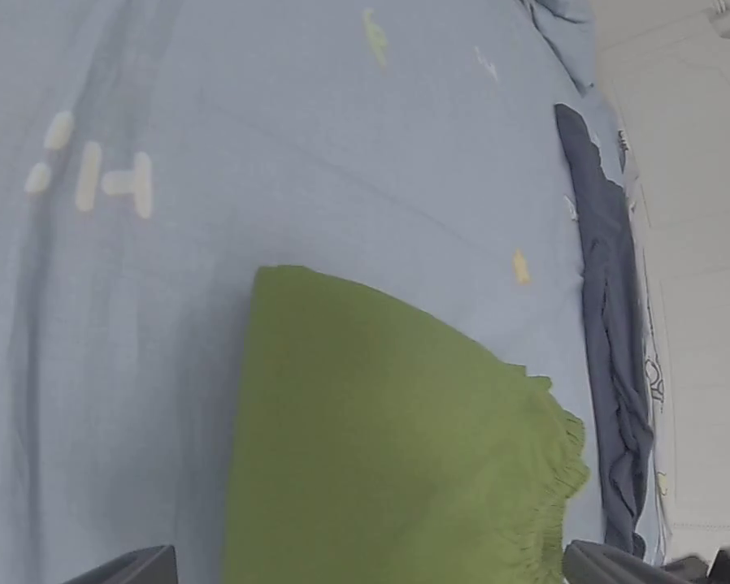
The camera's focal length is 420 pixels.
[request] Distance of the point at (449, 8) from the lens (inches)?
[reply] 16.1 in.
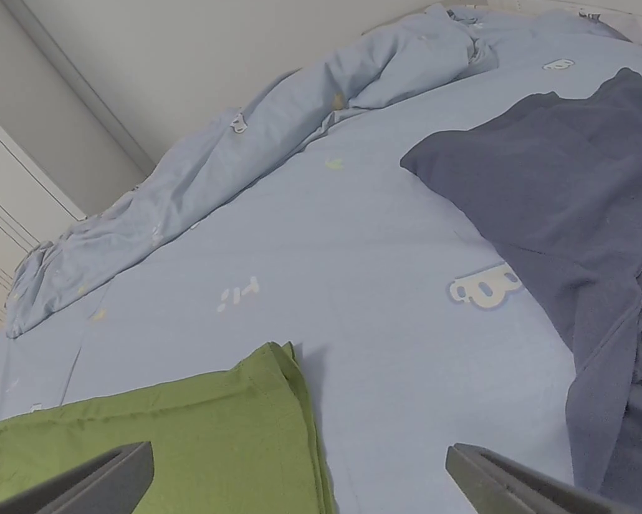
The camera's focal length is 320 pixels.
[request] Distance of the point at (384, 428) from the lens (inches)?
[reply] 6.6 in.
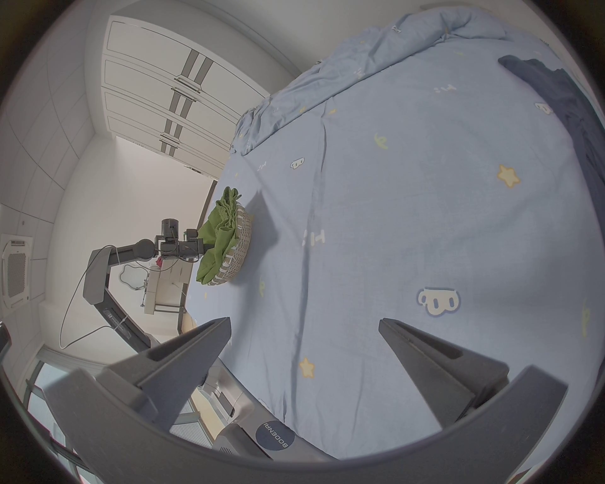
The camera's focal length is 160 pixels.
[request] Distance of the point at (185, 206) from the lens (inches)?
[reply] 106.1 in.
